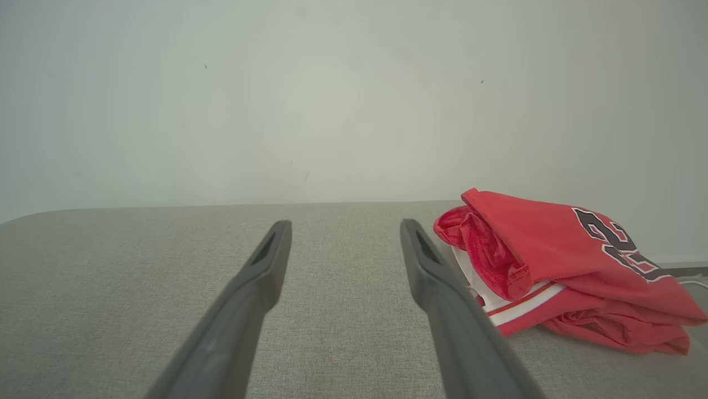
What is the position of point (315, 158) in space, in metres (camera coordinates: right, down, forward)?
(-0.084, -0.090, 0.604)

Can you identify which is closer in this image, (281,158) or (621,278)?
(621,278)

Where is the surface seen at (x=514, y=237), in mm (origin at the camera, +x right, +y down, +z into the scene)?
(143, 34, 243)

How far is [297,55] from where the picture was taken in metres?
0.527

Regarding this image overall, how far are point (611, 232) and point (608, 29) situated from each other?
17.73 inches

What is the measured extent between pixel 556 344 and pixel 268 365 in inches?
9.67

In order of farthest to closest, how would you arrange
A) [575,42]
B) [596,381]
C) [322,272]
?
[575,42]
[322,272]
[596,381]

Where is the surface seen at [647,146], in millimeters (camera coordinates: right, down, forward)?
(632, -114, 560)

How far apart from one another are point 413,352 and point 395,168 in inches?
16.85

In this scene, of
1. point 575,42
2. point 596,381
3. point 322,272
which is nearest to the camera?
point 596,381

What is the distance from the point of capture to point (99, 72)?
0.548 meters

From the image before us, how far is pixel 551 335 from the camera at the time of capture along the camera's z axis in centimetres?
24.0

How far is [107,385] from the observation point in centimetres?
20.7

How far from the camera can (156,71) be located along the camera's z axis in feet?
1.788

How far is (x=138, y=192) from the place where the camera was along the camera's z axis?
0.647 m

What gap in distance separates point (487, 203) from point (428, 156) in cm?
32.9

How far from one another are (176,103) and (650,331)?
0.776 meters

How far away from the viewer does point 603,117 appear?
0.543m

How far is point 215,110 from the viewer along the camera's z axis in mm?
572

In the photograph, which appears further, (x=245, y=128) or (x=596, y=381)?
(x=245, y=128)

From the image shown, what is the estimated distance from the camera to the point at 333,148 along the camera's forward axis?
595 millimetres

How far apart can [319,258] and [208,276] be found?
0.125 metres

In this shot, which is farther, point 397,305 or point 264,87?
point 264,87
